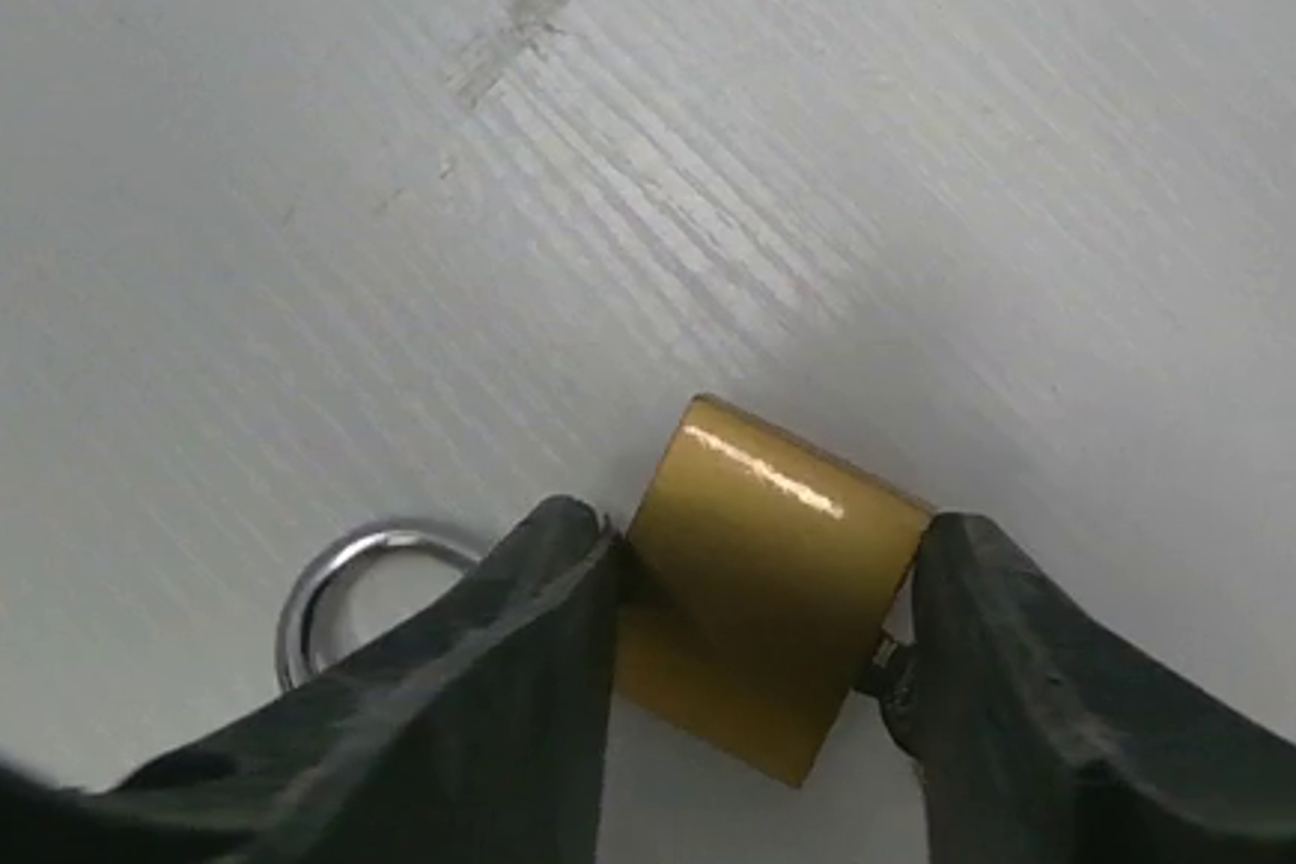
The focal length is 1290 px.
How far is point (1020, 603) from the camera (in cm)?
10.6
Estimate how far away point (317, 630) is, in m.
0.159
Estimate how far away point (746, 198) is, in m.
0.159
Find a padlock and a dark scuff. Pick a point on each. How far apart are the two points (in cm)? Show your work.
Padlock: at (764, 585), depth ~ 14.0 cm
Dark scuff: at (522, 19), depth ~ 16.0 cm
Offset across the image ~ 7.4 cm
Depth offset = 16.0 - 14.0 = 2.0 cm
Total distance = sqrt(offset across the image**2 + depth offset**2) = sqrt(7.4**2 + 2.0**2) = 7.7 cm
